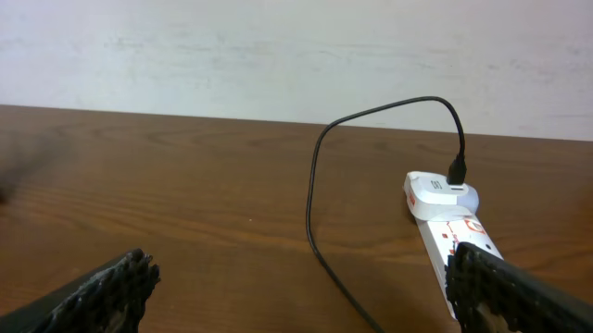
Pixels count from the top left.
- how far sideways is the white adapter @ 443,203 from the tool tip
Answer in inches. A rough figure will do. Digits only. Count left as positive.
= -6
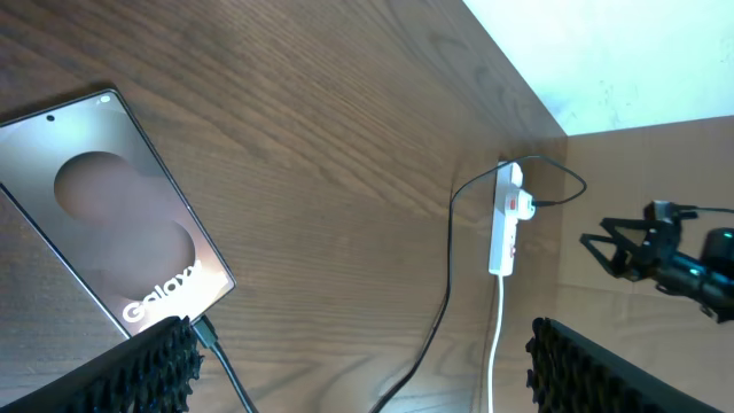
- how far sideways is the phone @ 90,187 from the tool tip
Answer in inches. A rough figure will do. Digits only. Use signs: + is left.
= +7
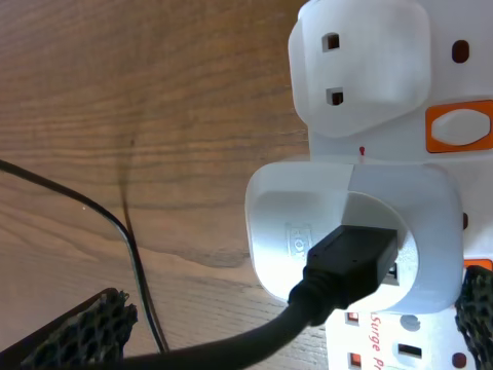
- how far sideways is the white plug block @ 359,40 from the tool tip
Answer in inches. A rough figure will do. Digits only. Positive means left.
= -1
